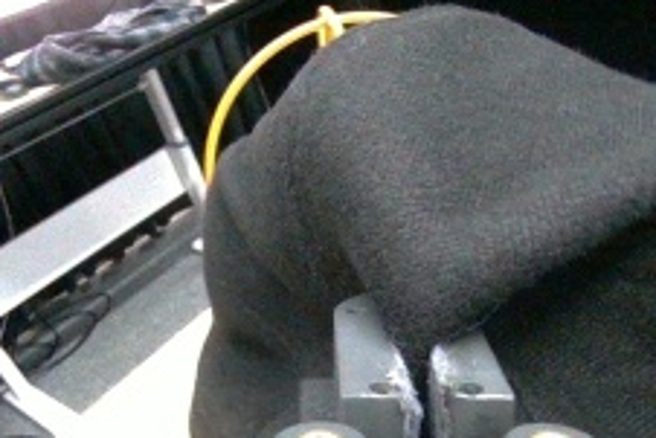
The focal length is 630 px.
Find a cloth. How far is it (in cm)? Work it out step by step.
Location: (74, 50)
Edge pixels: (15, 73), (202, 8)
Size in the image = √((202 − 15)² + (73 − 8)²) = 198 px
Physical size ≈ 38.4 cm
Depth = focal length × physical size / size in the image = 630 × 38.4 / 198 = 122.2 cm
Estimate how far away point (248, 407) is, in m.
0.174
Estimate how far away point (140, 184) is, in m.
1.816
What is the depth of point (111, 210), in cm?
176.7
